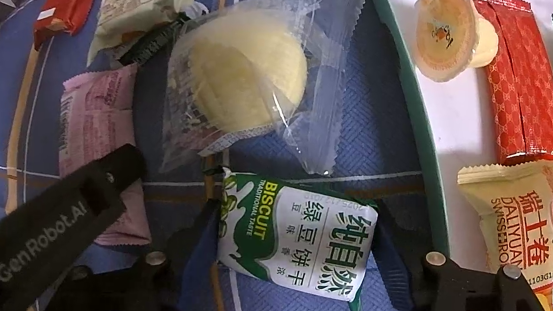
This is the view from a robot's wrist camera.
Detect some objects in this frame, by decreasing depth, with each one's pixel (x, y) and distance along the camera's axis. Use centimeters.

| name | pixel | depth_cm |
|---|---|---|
| pink snack packet | [96, 117] | 11.6 |
| round bread in plastic | [248, 70] | 10.6 |

